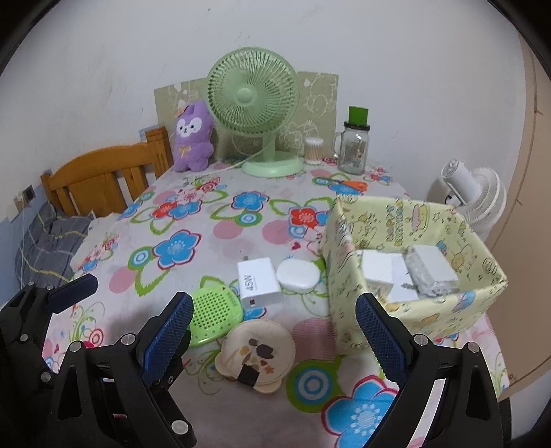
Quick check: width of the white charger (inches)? 1.8
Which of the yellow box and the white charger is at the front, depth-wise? yellow box
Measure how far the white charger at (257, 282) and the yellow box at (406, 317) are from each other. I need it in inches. 6.3
